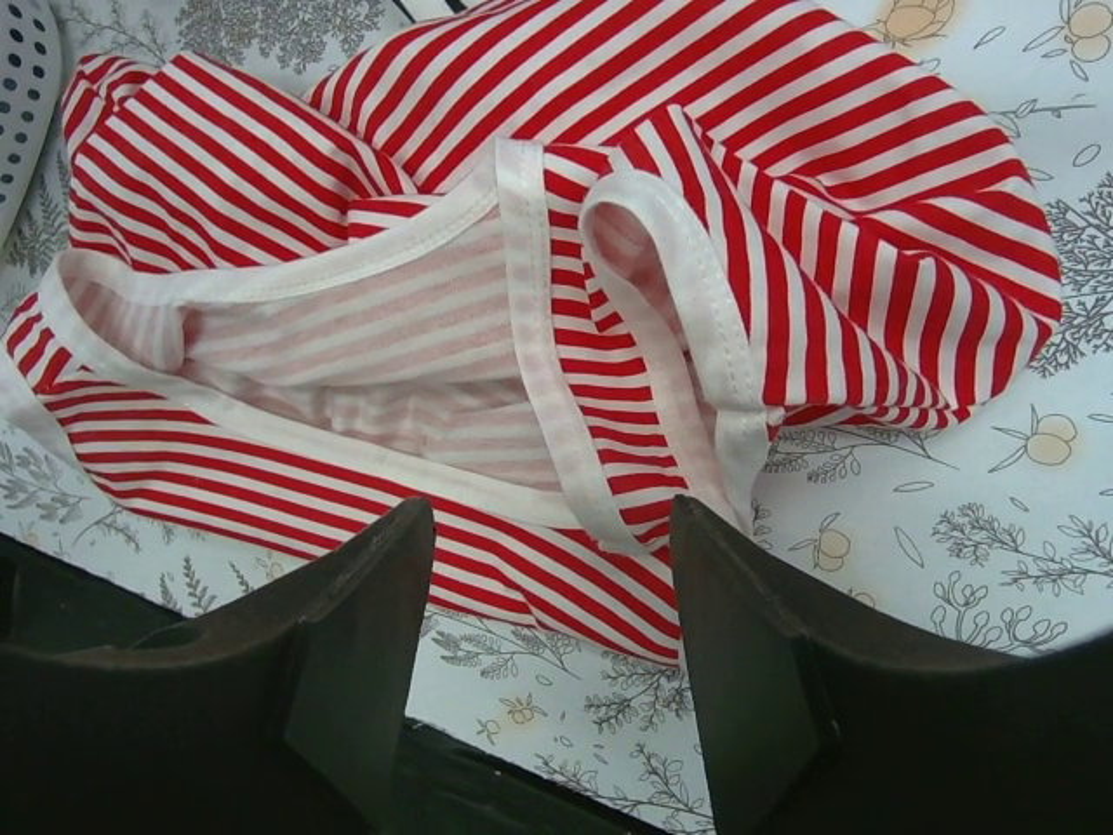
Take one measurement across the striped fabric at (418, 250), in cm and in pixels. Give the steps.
Actual size ≈ 31.9 cm
Edge pixels: (71, 160), (989, 398)
Apparent size = √((989 - 71)² + (398 - 160)²) = 948 px
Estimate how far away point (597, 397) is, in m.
0.20
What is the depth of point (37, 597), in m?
0.37
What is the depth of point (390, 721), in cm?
11.1
